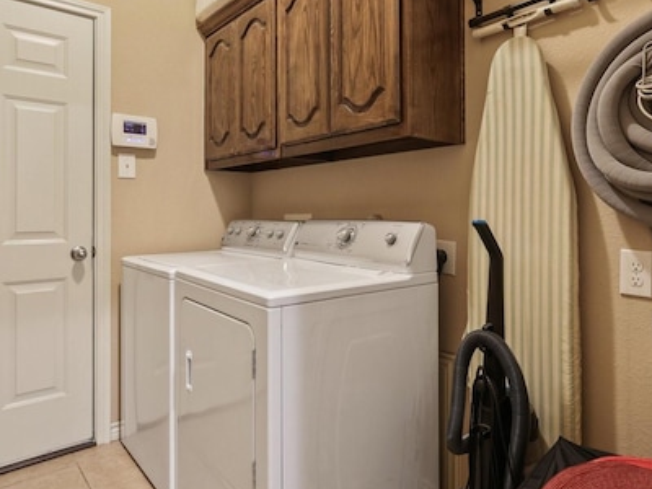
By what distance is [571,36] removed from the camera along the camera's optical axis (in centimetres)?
133

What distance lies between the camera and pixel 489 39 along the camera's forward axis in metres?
1.56

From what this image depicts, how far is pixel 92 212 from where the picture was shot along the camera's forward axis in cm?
239

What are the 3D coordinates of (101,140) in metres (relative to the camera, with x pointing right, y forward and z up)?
(-1.07, 2.37, 0.50)

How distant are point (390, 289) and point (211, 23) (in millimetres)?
1855

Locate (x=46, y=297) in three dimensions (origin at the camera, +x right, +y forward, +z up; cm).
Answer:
(-126, 231, -23)

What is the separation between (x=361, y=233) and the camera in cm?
177

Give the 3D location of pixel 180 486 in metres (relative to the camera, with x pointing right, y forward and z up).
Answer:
(-0.51, 1.82, -0.86)

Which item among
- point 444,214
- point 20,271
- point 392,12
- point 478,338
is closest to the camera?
point 478,338

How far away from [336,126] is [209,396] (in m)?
1.00

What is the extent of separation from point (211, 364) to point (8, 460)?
1387 millimetres

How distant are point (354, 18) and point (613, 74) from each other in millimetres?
869

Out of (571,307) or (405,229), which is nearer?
(571,307)

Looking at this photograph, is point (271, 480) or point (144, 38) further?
point (144, 38)

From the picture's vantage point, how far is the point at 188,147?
8.66 feet

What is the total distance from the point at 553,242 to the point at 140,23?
2245mm

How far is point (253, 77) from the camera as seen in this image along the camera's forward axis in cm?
219

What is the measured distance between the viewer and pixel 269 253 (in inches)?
88.3

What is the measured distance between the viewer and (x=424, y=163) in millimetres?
1822

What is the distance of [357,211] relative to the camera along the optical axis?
2.12 m

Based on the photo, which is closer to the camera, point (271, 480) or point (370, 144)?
point (271, 480)

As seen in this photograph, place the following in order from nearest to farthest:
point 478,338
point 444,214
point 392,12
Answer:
1. point 478,338
2. point 392,12
3. point 444,214

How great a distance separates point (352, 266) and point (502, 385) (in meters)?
0.68
